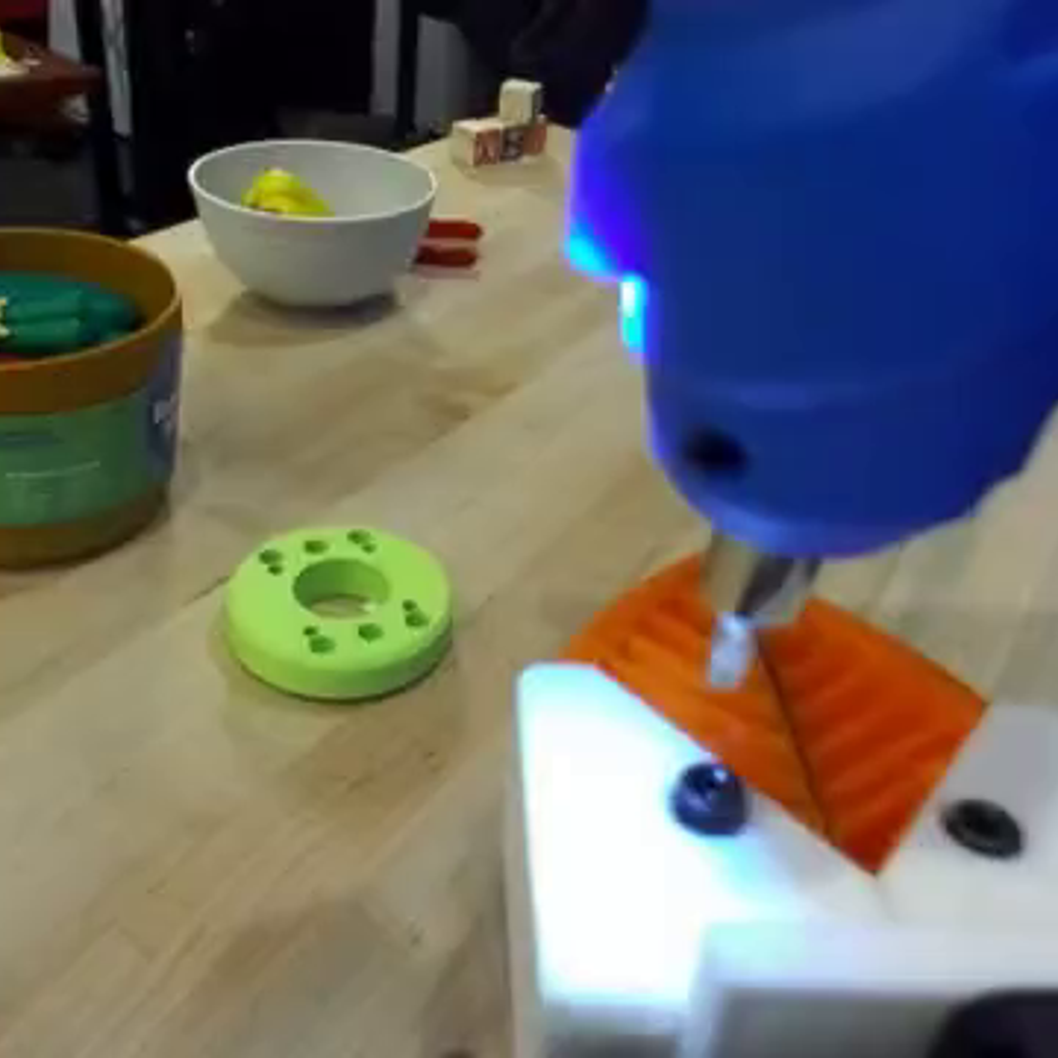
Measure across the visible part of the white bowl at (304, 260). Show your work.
True span ~ 12.8 cm
Edges: (204, 223), (424, 223)
Span in the image = 424 - 204 = 220 px
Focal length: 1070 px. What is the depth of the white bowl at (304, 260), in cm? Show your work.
Depth = focal length * true span / span in the image = 1070 * 12.8 / 220 = 62.3 cm
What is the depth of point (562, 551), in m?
0.485
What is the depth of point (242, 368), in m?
0.602
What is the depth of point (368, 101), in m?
2.551
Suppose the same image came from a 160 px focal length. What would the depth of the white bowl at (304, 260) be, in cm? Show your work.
Depth = focal length * true span / span in the image = 160 * 12.8 / 220 = 9.3 cm
